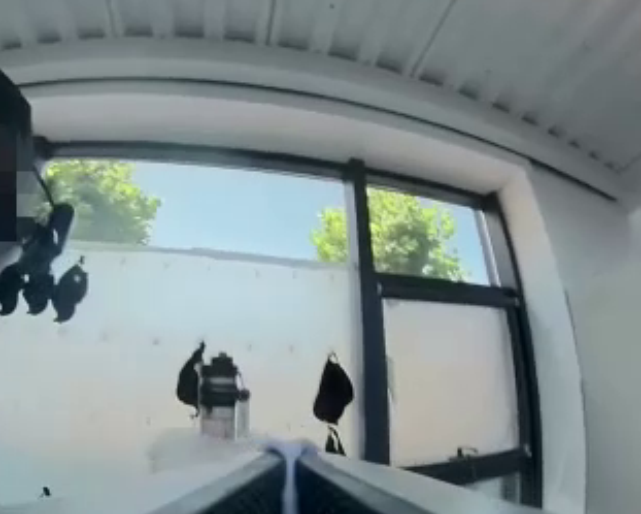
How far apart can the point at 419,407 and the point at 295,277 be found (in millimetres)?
772

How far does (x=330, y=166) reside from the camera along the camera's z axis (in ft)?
5.384

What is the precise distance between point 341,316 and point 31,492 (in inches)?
57.74

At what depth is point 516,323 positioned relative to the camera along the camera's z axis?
1485mm

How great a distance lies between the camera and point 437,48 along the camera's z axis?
135.6 cm

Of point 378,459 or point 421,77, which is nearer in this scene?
point 378,459

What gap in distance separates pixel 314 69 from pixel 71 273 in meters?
1.371

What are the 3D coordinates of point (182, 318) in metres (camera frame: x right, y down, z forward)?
(-0.547, 0.237, 1.143)

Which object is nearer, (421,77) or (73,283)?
(73,283)

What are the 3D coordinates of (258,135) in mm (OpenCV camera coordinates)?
(-290, -592, 1464)

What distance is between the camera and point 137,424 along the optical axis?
36.42 inches

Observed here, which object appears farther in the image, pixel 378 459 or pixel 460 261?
pixel 460 261

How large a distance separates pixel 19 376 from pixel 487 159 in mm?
2445

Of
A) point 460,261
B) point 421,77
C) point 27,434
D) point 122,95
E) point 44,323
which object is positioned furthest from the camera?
point 460,261

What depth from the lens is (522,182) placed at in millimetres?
1648

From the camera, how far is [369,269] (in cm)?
135.5

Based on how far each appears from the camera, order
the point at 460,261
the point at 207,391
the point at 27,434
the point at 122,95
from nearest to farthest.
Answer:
1. the point at 207,391
2. the point at 27,434
3. the point at 122,95
4. the point at 460,261

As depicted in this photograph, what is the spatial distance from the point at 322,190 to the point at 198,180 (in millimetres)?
621

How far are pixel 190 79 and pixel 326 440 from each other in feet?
5.339

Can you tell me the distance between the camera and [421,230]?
1699mm

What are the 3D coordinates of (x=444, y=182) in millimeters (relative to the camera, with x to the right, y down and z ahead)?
(732, -450, 1808)

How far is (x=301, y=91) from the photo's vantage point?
1365 mm

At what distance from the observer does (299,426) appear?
3.531 feet
